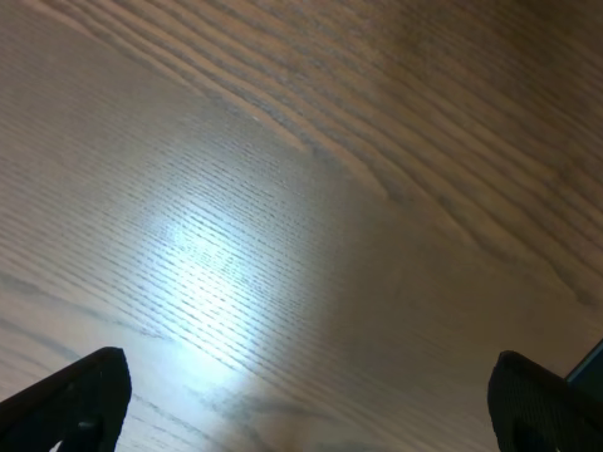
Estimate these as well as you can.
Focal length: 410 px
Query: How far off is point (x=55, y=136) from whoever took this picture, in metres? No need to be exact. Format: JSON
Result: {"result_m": 0.28}
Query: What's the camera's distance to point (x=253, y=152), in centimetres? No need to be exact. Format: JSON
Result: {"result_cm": 28}
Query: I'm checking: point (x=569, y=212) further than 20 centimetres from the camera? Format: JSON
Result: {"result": true}
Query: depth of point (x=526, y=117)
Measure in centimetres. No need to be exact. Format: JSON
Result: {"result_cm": 26}
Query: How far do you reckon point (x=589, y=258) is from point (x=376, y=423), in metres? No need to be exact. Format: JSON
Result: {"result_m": 0.21}
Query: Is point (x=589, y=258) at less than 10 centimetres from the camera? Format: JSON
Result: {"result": false}
